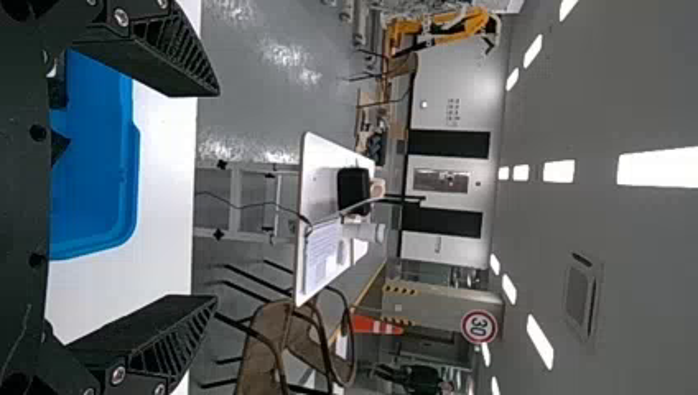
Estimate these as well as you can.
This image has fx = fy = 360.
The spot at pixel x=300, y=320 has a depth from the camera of 207 cm.
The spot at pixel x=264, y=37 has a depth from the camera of 224 cm.
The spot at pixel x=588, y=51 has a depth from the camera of 422 cm.
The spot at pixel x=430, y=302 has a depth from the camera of 779 cm.
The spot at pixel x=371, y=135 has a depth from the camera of 531 cm.
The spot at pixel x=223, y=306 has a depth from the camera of 200 cm.
